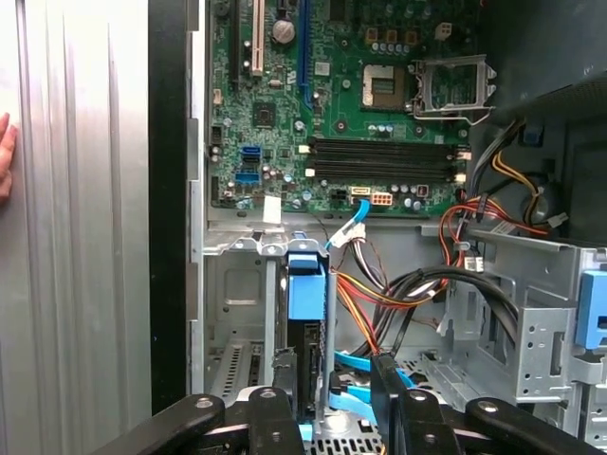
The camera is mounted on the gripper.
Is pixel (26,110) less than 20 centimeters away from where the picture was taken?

no

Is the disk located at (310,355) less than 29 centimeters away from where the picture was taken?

yes

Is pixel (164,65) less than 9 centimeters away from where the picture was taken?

no

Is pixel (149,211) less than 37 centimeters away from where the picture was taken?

yes

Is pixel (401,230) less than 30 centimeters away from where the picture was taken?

no

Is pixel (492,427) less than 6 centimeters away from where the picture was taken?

no

